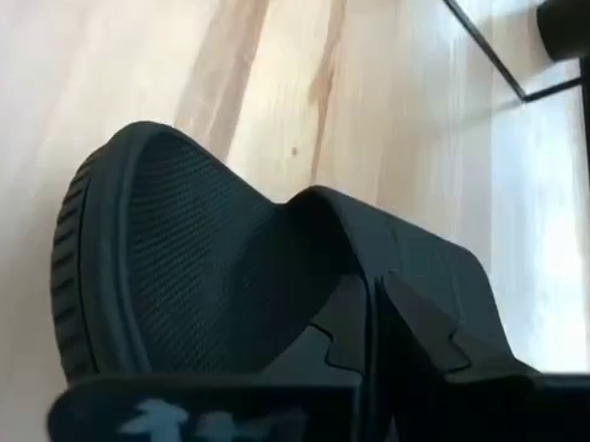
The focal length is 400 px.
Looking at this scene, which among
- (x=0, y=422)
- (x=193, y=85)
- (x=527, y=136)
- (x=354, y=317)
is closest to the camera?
(x=354, y=317)

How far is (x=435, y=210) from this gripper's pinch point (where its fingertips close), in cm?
17.2

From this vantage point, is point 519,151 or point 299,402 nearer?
point 299,402

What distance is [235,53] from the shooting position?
0.178 metres

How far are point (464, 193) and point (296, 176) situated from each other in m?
0.160

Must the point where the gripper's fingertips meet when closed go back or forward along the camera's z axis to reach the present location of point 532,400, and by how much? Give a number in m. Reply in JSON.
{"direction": "back", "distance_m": 0.075}

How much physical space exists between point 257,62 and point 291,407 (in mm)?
176

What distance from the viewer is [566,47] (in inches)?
17.84

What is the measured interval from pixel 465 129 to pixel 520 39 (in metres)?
0.201

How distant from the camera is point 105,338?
0.095m

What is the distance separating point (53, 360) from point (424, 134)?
9.34 inches

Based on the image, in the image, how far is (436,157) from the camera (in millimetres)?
270

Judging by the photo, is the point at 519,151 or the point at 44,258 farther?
the point at 519,151

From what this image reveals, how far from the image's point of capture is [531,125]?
396 millimetres

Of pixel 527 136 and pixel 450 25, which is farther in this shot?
pixel 527 136

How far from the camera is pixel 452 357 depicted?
0.059m

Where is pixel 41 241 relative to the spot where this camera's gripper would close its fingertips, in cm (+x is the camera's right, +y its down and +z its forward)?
(-9.6, -1.3, 1.7)

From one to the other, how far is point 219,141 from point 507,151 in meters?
0.292

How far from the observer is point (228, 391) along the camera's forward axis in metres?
0.035

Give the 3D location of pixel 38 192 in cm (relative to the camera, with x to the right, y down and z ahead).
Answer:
(-7.7, -0.9, 12.6)

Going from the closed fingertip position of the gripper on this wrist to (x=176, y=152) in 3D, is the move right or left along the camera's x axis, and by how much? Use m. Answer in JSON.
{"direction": "left", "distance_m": 0.058}

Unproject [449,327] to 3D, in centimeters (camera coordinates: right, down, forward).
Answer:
(2.8, 1.9, 7.0)

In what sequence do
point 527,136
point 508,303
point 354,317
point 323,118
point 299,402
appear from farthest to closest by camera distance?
point 527,136 > point 508,303 > point 323,118 > point 354,317 > point 299,402

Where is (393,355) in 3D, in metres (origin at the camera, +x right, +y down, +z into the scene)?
(0.020, 0.027, 0.078)

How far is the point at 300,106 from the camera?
198 millimetres

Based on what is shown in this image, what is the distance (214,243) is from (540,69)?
0.478 m

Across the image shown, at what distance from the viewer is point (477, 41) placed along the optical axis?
1.126 ft
